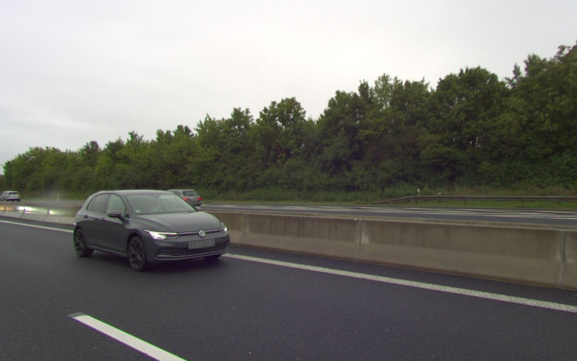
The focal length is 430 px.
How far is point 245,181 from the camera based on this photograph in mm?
52588

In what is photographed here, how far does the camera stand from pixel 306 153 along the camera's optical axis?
5073 centimetres

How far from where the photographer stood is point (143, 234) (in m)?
8.21

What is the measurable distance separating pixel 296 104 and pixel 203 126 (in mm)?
16056

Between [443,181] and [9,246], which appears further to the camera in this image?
[443,181]

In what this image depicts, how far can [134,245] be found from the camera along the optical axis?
815 centimetres

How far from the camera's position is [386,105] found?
139ft

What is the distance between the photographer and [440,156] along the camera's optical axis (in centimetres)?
3756

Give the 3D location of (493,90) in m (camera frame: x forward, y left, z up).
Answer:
(38.49, -18.96, 8.10)

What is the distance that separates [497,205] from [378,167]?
14.2 metres

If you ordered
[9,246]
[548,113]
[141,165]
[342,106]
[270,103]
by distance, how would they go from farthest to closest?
[141,165] > [270,103] > [342,106] > [548,113] > [9,246]

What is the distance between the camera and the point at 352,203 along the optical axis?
38375 mm

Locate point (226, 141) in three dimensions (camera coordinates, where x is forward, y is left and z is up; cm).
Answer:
(5593, 801, 496)

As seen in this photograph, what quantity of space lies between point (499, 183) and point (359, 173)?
1333 cm

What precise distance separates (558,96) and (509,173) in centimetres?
684

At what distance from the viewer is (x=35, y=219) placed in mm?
21326

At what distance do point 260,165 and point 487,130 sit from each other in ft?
86.1

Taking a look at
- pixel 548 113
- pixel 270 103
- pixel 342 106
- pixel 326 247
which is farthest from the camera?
pixel 270 103

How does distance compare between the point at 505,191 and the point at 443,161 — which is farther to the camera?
the point at 443,161

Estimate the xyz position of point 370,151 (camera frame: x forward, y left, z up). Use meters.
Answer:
(44.37, -8.62, 2.99)

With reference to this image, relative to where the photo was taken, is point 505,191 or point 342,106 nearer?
point 505,191

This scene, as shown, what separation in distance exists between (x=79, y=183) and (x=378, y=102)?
2287 inches

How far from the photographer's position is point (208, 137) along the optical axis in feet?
193
